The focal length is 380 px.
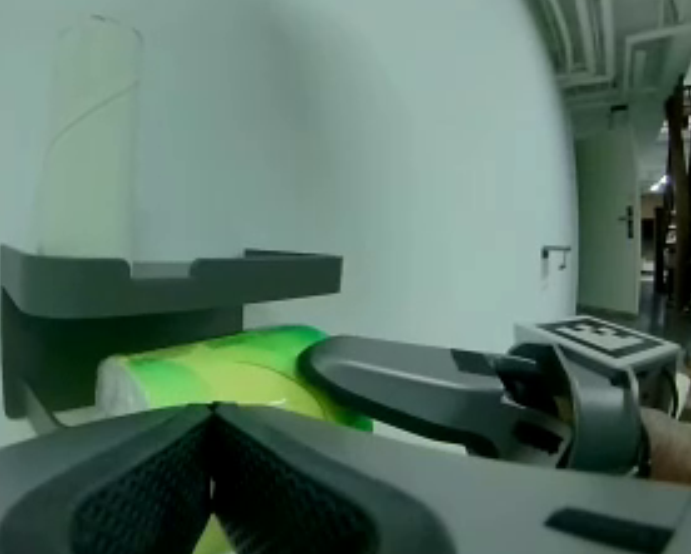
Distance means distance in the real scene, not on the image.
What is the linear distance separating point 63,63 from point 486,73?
37.03 inches

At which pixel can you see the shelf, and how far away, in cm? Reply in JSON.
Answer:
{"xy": [141, 299], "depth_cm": 12.0}

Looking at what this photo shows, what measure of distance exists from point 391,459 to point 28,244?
0.19 metres

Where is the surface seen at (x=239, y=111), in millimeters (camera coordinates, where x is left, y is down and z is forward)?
(74, -122, 254)

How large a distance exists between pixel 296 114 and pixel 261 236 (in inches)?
4.51

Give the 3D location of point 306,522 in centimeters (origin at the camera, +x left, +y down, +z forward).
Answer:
(0.5, 5.0, 7.3)

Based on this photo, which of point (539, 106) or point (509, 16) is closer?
point (509, 16)

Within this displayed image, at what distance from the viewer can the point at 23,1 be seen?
11.8 cm

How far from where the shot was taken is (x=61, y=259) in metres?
0.10

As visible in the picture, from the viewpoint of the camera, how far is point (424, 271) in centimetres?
53.7

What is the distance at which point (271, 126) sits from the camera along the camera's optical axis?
28.2 cm

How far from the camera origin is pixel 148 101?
0.633 ft

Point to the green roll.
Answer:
(204, 377)

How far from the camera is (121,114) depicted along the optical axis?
0.12m

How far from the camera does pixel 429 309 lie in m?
0.56

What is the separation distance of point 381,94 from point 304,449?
427 mm

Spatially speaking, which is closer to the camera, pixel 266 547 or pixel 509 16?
pixel 266 547

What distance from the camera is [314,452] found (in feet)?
0.26

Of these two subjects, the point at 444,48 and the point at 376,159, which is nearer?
the point at 376,159
